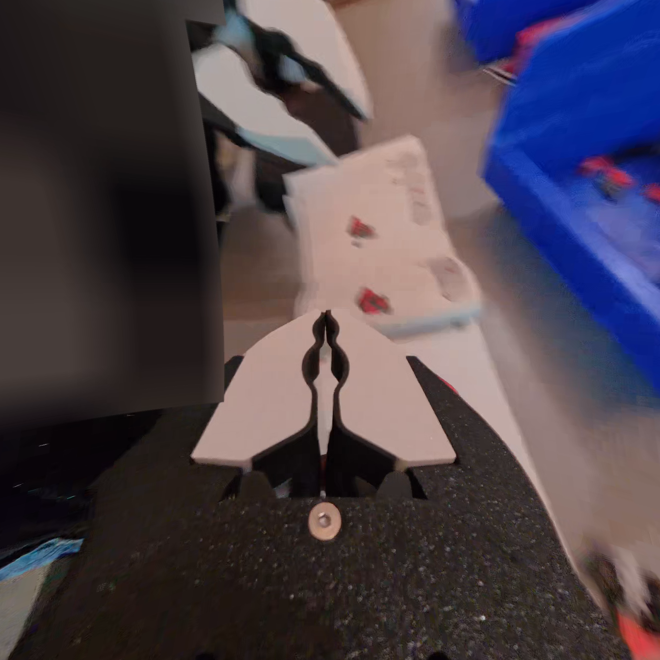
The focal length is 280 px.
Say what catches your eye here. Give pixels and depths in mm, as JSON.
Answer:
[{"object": "blue bin", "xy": [589, 178], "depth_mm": 219}, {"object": "booklet page", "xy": [375, 250], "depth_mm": 244}]

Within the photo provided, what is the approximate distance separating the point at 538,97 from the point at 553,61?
17 millimetres

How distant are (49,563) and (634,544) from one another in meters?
0.54

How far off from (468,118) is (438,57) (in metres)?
0.12

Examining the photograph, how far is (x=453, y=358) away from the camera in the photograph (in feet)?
0.64

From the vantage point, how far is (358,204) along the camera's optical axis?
27.0 centimetres

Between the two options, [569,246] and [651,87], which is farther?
[651,87]

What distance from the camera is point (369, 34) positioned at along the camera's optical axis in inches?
15.73

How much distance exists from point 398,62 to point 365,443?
18.70 inches

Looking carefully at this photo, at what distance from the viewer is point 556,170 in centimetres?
22.2

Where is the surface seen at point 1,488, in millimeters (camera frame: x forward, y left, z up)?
(219, 259, -125)

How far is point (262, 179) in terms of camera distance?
0.30 m

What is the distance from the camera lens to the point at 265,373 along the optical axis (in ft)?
0.29

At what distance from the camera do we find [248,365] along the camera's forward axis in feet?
0.30

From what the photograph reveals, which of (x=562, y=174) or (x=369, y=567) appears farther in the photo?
(x=562, y=174)

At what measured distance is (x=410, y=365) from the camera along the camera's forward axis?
3.59 inches

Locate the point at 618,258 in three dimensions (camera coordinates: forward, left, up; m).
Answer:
(0.143, -0.149, 0.037)

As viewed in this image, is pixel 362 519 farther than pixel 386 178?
No
